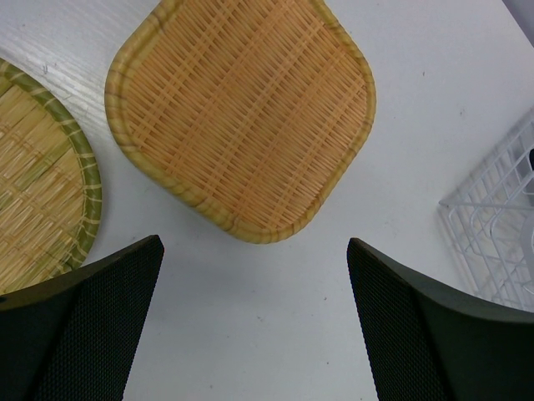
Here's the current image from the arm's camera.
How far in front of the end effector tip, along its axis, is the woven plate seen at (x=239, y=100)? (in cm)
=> 15.2 centimeters.
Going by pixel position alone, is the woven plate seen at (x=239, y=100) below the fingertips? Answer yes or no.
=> No.
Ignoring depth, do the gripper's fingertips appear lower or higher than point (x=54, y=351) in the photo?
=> Higher.
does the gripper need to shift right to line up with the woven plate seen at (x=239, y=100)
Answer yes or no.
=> No.
